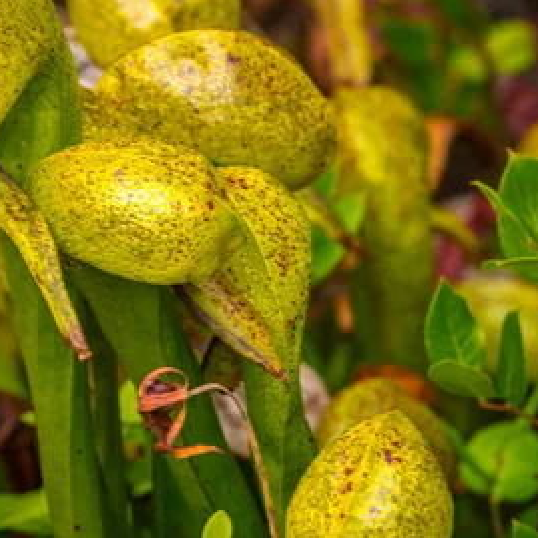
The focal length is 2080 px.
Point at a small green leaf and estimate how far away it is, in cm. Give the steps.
Pixel: (512, 362)
Edges: (510, 312), (514, 406)
Apparent size = √((514 − 510)² + (406 − 312)²) = 94 px
True size ≈ 3.6 cm
Depth = focal length × true size ÷ apparent size = 2080 × 3.6 ÷ 94 = 79.7 cm
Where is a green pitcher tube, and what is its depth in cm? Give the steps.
Pixel: (388, 221)
Edges: (378, 87), (400, 364)
Apparent size = √((400 − 378)² + (364 − 87)²) = 278 px
True size ≈ 12.4 cm
Depth = focal length × true size ÷ apparent size = 2080 × 12.4 ÷ 278 = 92.8 cm
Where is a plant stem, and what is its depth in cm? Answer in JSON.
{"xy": [63, 374], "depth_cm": 73.2}
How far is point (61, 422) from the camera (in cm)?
74.3
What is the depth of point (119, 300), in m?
0.714
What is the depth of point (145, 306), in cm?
71.4
